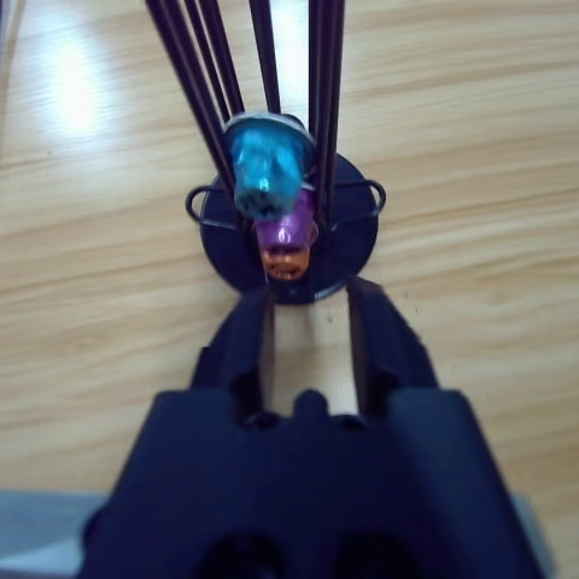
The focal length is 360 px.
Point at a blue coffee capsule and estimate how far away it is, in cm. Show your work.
Position in the image: (270, 147)
Edges: (234, 170), (311, 158)
Size in pixels = sqrt((311 - 234)^2 + (170 - 158)^2) = 78 px
True size: about 2.9 cm
Depth = focal length * true size / size in pixels = 360 * 2.9 / 78 = 13.4 cm
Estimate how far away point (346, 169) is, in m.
0.23
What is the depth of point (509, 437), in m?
0.20
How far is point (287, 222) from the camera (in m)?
0.15
